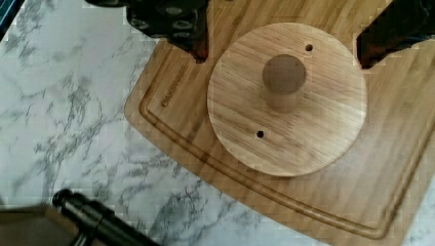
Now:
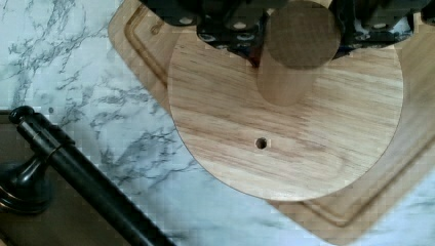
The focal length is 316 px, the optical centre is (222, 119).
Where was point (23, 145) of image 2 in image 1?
[59, 232]
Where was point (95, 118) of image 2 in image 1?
[123, 193]
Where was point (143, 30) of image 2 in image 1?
[154, 105]
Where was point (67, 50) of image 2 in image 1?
[88, 138]
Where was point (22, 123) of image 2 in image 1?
[65, 204]
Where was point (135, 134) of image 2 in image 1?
[163, 200]
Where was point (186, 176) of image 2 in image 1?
[219, 230]
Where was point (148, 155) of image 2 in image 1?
[178, 217]
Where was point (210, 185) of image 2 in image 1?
[243, 232]
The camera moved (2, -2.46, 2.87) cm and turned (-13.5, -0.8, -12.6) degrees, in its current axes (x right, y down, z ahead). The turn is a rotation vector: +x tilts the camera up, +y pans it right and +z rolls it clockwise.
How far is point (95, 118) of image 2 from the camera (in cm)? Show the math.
Match in image 1: (123, 193)
Lens distortion: small
With the camera's turn undone = (123, 193) rotated by (13.5, 0.8, 12.6) degrees = (124, 95)
Disparity in x = 124 - 95 = 29 px
Pixels from centre = 124 - 222 = -98 px
Depth = (focal length × move right - pixels from centre × move ahead) / disparity = (316 × 2 - (-98) × 2.87) / 29 = (632 - (-281.26)) / 29 = 913.26 / 29 = 31.5 cm
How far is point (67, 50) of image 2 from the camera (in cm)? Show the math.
Match in image 1: (88, 138)
Lens distortion: small
With the camera's turn undone = (88, 138) rotated by (13.5, 0.8, 12.6) degrees = (97, 34)
Disparity in x = 97 - 67 = 30 px
Pixels from centre = 97 - 222 = -125 px
Depth = (focal length × move right - pixels from centre × move ahead) / disparity = (316 × 2 - (-125) × 2.87) / 30 = (632 - (-358.75)) / 30 = 990.75 / 30 = 33.0 cm
